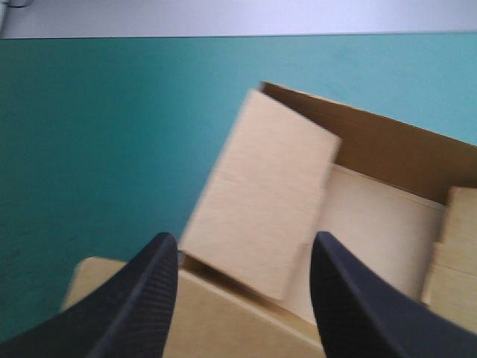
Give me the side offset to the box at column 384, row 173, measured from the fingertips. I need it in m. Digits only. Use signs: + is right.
+0.162
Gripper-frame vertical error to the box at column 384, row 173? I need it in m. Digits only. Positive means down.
+0.085
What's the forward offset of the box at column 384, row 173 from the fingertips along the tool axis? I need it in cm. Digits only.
27.9
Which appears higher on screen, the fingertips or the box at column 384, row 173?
the box at column 384, row 173
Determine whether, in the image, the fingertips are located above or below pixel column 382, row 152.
below
